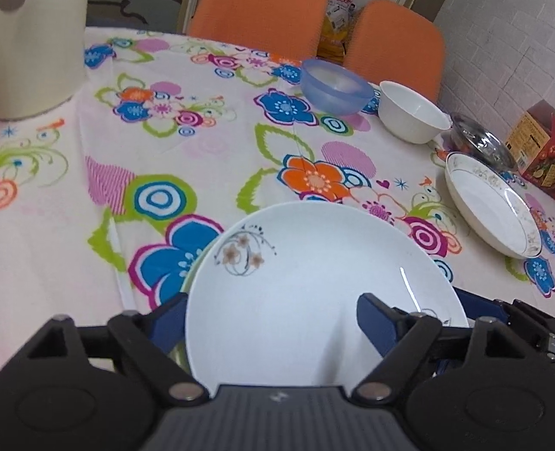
[INFO] the table at (57, 214) camera depth: 18.1 cm
[INFO] farther from viewpoint the white plate at (315, 278) vs point (192, 410): the white plate at (315, 278)
[INFO] point (130, 161) vs point (190, 7) closest: point (130, 161)
[INFO] point (445, 355) depth: 8.6 cm
